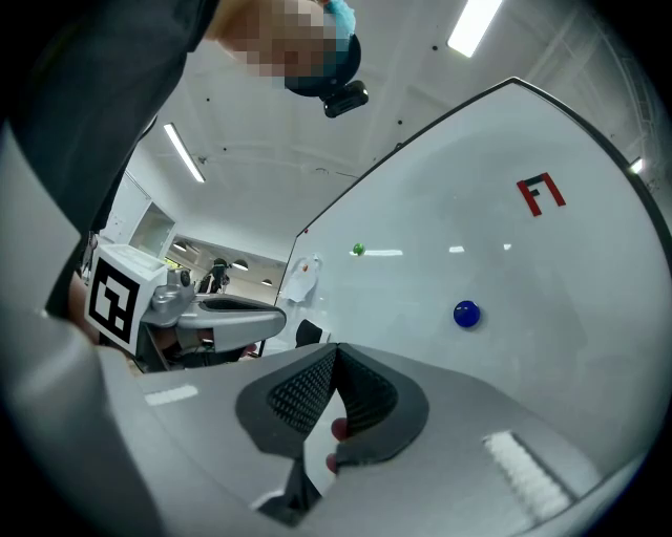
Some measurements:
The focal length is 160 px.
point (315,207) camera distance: 3268 mm
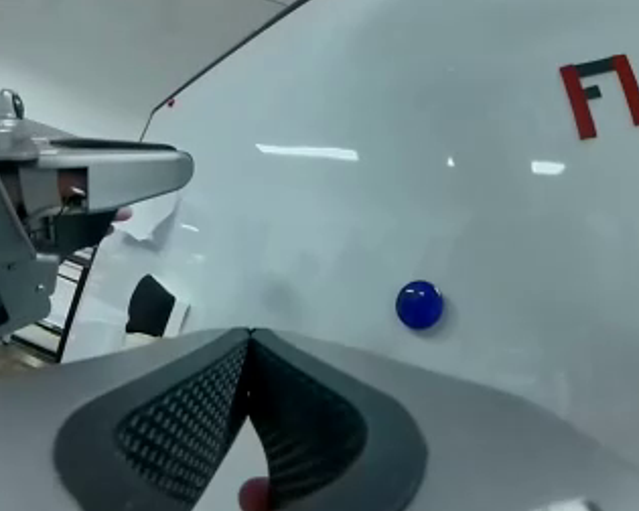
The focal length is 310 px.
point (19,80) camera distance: 2026 mm
